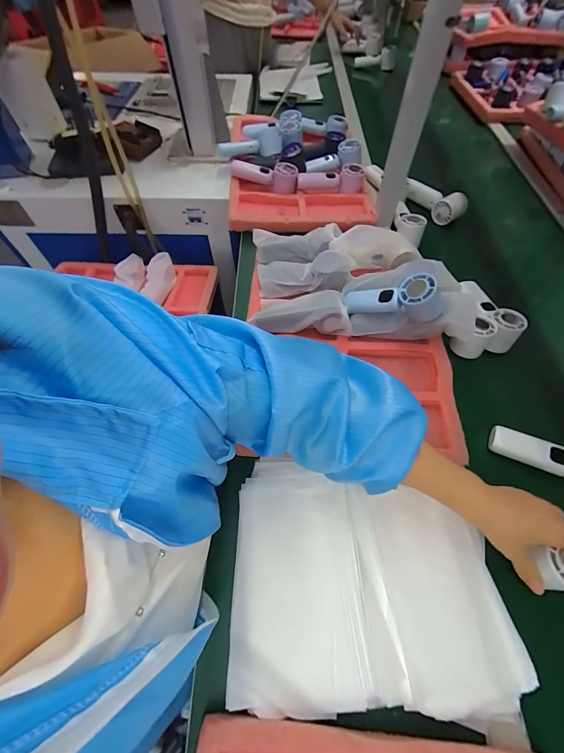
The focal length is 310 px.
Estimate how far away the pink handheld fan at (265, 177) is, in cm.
74.0
